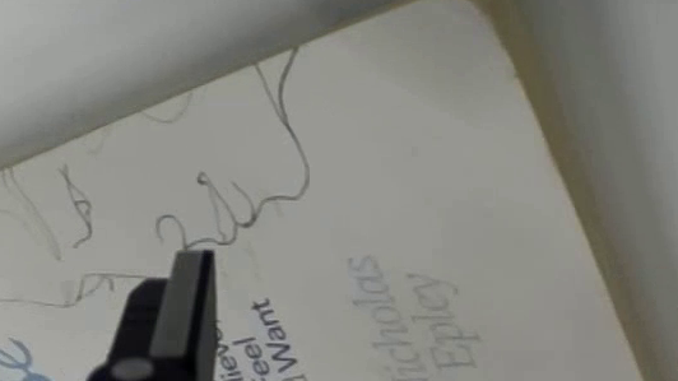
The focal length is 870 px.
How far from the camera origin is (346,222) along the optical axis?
21.6cm

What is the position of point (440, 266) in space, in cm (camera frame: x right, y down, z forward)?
(2.4, 1.8, 21.3)

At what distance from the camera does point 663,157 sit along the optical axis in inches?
8.16

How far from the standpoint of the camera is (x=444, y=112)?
7.74 inches

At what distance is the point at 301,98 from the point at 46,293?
0.342 feet

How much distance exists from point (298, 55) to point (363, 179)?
0.110ft

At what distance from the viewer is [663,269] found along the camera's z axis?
21.6 cm

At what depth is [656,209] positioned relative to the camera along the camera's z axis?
212 millimetres

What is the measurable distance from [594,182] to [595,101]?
2.0cm

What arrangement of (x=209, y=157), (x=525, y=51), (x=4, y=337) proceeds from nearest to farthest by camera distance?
(x=525, y=51) → (x=209, y=157) → (x=4, y=337)

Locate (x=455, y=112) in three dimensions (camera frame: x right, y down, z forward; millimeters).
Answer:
(26, -17, 196)

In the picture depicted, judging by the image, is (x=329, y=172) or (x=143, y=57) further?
(x=143, y=57)

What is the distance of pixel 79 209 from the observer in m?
0.24

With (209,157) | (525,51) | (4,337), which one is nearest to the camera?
(525,51)

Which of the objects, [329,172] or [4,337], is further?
[4,337]

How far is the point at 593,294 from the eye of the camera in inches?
8.08

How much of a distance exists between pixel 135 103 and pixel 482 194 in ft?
0.34

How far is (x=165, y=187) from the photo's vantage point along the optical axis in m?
0.23

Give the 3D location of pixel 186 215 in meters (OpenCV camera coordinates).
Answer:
(-0.041, 0.007, 0.230)

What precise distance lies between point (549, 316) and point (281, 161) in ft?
0.24

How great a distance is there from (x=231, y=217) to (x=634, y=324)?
10.2 cm

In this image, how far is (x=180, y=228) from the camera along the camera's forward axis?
232mm

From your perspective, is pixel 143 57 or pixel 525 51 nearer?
pixel 525 51
